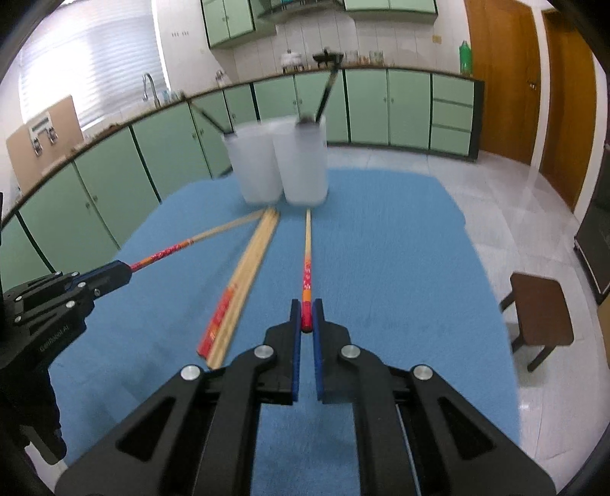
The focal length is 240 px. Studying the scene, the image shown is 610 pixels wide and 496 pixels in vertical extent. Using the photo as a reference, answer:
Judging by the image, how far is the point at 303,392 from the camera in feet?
0.514

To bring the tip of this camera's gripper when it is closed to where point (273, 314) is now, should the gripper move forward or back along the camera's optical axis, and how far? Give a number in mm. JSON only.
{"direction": "forward", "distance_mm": 86}

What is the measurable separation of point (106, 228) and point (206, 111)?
111.9 cm

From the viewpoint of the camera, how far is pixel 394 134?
1.727 meters

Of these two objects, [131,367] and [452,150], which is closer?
[131,367]

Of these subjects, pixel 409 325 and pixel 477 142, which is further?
pixel 477 142

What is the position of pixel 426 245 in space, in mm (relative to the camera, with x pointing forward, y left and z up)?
(255, -144, 6)

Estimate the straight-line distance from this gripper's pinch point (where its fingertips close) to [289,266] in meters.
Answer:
0.133

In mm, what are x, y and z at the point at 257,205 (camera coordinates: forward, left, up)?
(372, 79, 73)

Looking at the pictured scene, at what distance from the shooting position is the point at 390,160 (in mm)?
1666

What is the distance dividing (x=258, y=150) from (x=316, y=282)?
200 mm

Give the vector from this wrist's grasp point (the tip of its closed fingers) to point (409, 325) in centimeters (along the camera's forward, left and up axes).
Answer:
(5.6, -9.1, -3.0)

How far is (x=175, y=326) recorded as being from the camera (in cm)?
21.4

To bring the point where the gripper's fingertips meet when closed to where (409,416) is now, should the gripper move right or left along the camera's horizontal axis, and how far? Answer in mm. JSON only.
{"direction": "right", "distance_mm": 32}

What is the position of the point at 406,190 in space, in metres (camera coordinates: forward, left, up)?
(0.351, -0.167, 0.098)

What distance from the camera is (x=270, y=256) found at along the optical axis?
27.6 cm

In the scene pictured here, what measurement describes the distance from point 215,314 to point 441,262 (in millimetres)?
248

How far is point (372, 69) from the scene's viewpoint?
4.579 ft

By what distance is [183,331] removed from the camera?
0.209 m

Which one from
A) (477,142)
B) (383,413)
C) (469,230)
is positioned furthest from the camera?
(477,142)

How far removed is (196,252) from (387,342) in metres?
0.265

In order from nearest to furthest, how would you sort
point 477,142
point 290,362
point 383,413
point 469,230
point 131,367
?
1. point 383,413
2. point 290,362
3. point 131,367
4. point 469,230
5. point 477,142

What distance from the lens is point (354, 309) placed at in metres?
0.208

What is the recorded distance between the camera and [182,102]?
1.218 metres

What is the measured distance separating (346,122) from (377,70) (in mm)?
573

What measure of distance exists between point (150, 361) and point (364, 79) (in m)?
2.080
